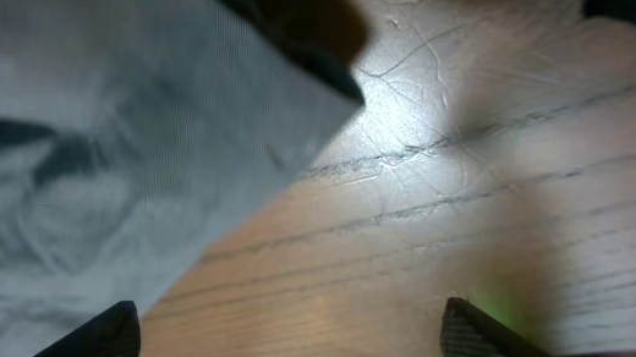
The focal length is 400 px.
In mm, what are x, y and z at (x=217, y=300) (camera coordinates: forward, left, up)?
(187, 49, -59)

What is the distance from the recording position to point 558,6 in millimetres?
86

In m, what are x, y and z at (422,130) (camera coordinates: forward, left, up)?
(0.110, -0.028, 0.013)

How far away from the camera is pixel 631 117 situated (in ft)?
0.32

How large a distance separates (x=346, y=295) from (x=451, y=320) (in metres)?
0.08

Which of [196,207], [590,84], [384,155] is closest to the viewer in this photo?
[590,84]

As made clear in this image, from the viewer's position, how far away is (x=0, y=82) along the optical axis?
11.5 centimetres

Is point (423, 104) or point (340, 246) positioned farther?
point (340, 246)

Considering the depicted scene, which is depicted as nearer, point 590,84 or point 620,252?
point 590,84

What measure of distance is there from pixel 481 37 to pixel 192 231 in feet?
0.37

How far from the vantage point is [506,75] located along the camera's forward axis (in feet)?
0.32

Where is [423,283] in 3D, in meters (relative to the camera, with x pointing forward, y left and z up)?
(0.149, -0.039, -0.039)

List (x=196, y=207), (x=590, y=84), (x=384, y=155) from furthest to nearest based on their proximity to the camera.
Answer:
(x=196, y=207) → (x=384, y=155) → (x=590, y=84)

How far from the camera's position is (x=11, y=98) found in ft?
0.39

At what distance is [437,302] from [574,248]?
5.1 cm

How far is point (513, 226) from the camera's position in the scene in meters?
0.12

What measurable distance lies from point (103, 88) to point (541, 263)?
0.15 m

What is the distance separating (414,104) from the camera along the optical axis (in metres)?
0.11

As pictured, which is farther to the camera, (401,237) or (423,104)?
(401,237)

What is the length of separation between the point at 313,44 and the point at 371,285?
0.316 feet

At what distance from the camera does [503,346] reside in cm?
7.5

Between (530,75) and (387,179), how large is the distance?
0.05m

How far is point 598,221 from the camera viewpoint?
0.388 feet
